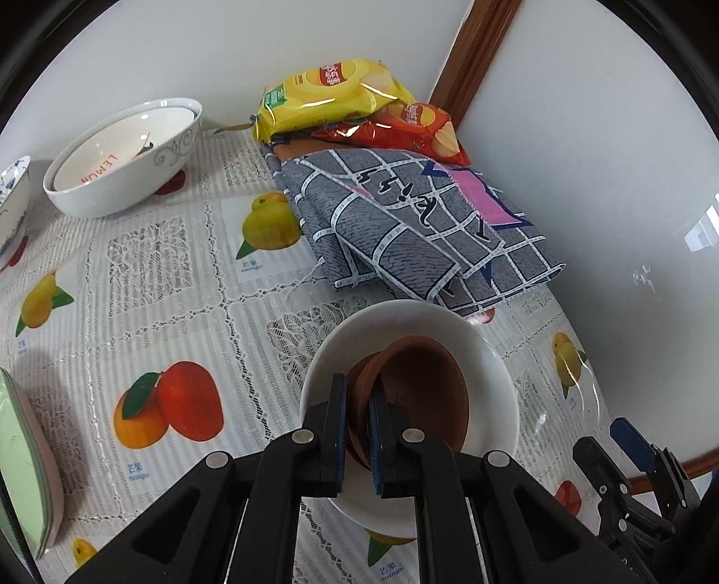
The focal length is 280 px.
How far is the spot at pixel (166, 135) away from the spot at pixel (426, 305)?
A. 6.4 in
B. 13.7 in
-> B. 13.7 in
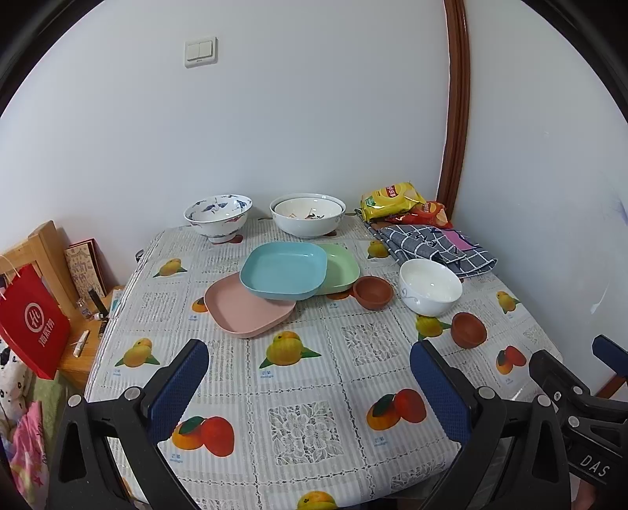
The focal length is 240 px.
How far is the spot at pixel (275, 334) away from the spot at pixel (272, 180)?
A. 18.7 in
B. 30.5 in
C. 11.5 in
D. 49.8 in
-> A. 18.7 in
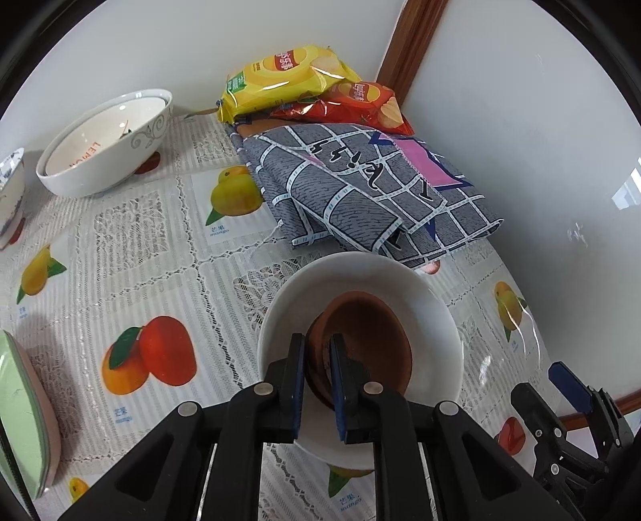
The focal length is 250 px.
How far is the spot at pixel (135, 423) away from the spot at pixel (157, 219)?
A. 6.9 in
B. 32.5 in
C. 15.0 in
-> A. 6.9 in
